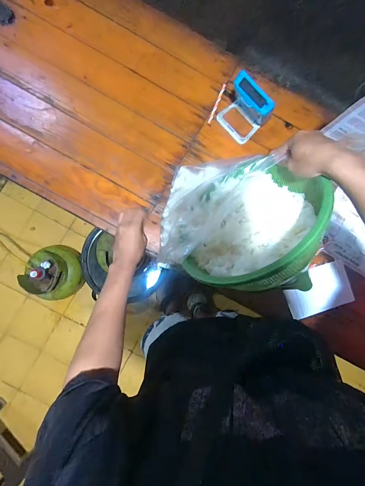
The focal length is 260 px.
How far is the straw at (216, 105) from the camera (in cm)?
64.7
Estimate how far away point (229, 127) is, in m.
0.637
